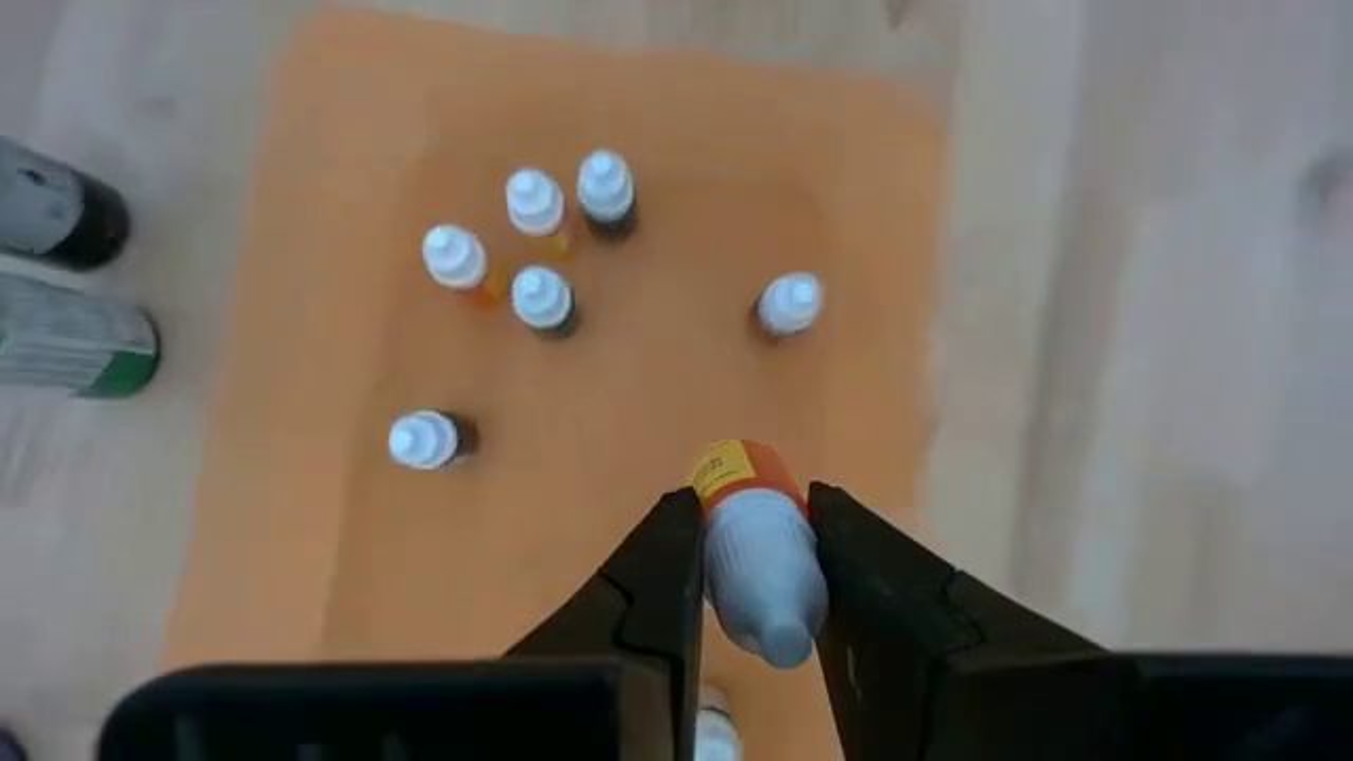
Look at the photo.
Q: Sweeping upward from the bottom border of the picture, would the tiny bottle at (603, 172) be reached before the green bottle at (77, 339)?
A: No
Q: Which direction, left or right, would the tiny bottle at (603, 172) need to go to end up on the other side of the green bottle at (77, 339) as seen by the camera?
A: Left
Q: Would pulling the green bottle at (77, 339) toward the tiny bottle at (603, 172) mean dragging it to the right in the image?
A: Yes
